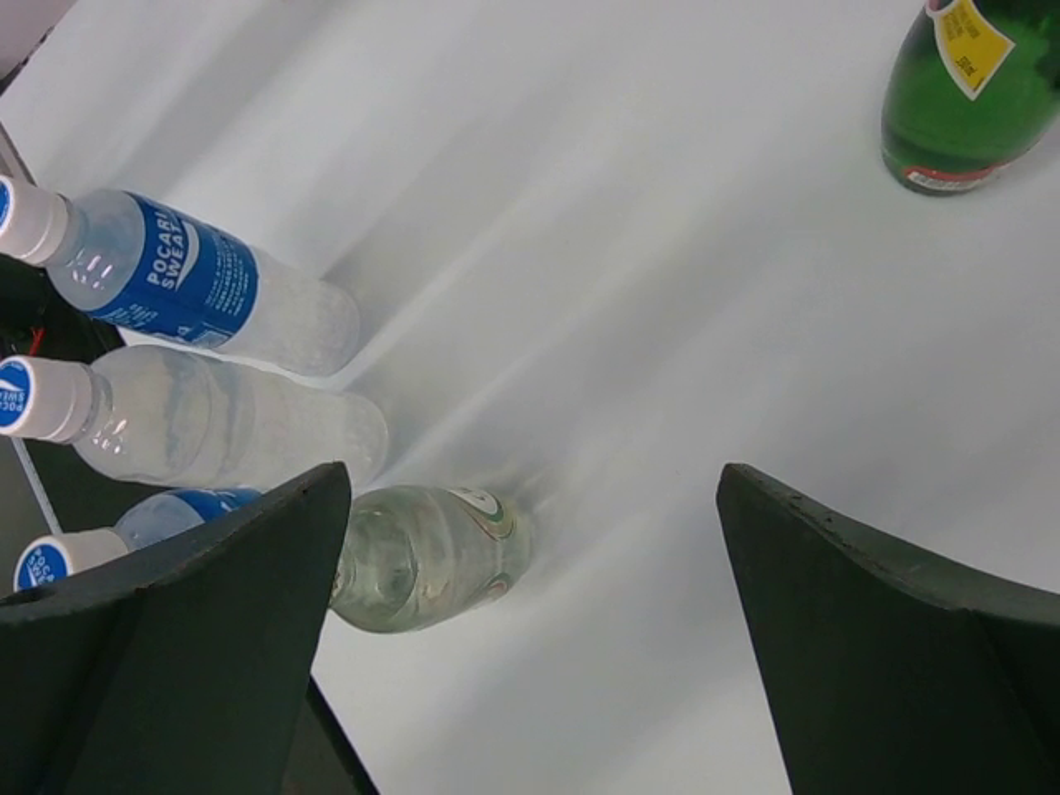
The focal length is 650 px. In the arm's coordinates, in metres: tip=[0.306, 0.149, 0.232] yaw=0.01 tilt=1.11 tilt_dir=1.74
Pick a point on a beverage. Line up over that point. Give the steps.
Beverage: at (428, 554)
Where the gripper would land: (659, 507)
Error right in the picture: about -0.079 m
Error up in the picture: about -0.021 m
Picture right, in the arm's axes = (cos(yaw), sin(yaw)) = (cos(0.01), sin(0.01)) = (1.000, 0.010)
Picture up, in the arm's axes = (-sin(yaw), cos(yaw)) = (-0.010, 1.000)
Move = error right * picture right + error up * picture up = -0.079 * (1.000, 0.010) + (-0.021) * (-0.010, 1.000) = (-0.079, -0.022) m
New position = tip + move = (0.306, 0.149) + (-0.079, -0.022) = (0.227, 0.127) m
Distance to move = sqrt((-0.079)^2 + (-0.022)^2) = 0.082 m
Lined up before the move (within 0.02 m)? 0.082 >= 0.02, so no
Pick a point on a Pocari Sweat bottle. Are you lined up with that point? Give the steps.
Pocari Sweat bottle: at (141, 265)
Where the gripper would land: (659, 507)
Error right in the picture: about -0.202 m
Error up in the picture: about 0.104 m
Picture right, in the arm's axes = (cos(yaw), sin(yaw)) = (cos(0.01), sin(0.01)) = (1.000, 0.010)
Picture up, in the arm's axes = (-sin(yaw), cos(yaw)) = (-0.010, 1.000)
Move = error right * picture right + error up * picture up = -0.202 * (1.000, 0.010) + 0.104 * (-0.010, 1.000) = (-0.203, 0.102) m
New position = tip + move = (0.306, 0.149) + (-0.203, 0.102) = (0.103, 0.251) m
Distance to move = sqrt((-0.203)^2 + 0.102^2) = 0.227 m
Lined up (within 0.02 m)? 0.227 >= 0.02, so no
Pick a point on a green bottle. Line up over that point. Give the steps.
Green bottle: at (973, 95)
Where the gripper would land: (659, 507)
Error right in the picture: about 0.139 m
Error up in the picture: about 0.149 m
Picture right, in the arm's axes = (cos(yaw), sin(yaw)) = (cos(0.01), sin(0.01)) = (1.000, 0.010)
Picture up, in the arm's axes = (-sin(yaw), cos(yaw)) = (-0.010, 1.000)
Move = error right * picture right + error up * picture up = 0.139 * (1.000, 0.010) + 0.149 * (-0.010, 1.000) = (0.138, 0.150) m
New position = tip + move = (0.306, 0.149) + (0.138, 0.150) = (0.444, 0.299) m
Distance to move = sqrt(0.138^2 + 0.150^2) = 0.204 m
Lined up before the move (within 0.02 m)? 0.204 >= 0.02, so no
